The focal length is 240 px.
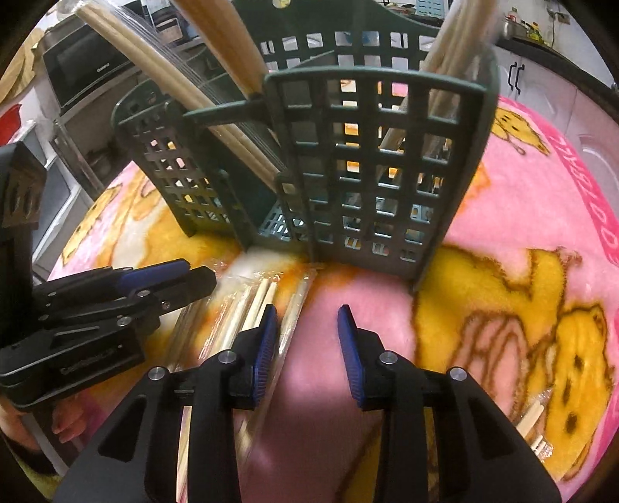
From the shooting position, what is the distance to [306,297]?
12.9 cm

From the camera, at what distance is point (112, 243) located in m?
0.20

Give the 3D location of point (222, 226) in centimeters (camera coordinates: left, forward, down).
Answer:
(5.7, 15.3, -1.8)

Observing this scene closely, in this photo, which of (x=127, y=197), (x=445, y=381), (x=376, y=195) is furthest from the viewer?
(x=127, y=197)

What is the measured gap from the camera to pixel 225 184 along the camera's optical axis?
4.45 inches

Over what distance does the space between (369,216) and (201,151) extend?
8.1 centimetres

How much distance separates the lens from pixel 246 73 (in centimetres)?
5.4

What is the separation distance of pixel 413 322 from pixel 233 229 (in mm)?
116

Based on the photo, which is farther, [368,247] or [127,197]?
[127,197]

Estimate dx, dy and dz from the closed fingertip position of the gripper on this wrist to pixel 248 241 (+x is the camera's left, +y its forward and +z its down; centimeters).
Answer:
(3.9, 2.3, -4.4)

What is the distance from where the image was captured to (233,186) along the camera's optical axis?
113mm

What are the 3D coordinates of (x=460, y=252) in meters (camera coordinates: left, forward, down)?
(-0.090, 0.119, -0.001)

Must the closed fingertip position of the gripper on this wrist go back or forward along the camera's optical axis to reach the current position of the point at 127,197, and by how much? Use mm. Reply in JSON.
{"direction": "forward", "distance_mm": 122}

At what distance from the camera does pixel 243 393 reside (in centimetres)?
6.1

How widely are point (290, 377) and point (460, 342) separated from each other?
0.09 meters

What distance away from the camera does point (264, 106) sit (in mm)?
65

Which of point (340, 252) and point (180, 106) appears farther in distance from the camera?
point (340, 252)

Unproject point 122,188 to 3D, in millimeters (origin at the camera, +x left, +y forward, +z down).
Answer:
(284, 273, -101)

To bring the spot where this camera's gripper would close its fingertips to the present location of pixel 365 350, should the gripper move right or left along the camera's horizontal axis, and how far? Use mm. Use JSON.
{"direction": "right", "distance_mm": 20}

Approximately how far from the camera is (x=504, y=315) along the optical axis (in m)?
0.10

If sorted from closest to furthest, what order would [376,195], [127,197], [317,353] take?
[376,195] → [317,353] → [127,197]

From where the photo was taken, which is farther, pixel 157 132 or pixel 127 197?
pixel 127 197

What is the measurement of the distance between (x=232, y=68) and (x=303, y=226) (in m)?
0.08

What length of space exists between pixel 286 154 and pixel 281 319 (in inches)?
3.29

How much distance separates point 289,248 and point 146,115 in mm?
112

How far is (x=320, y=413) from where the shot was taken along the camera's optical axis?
0.09 meters

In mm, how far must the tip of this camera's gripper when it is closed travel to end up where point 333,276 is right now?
28
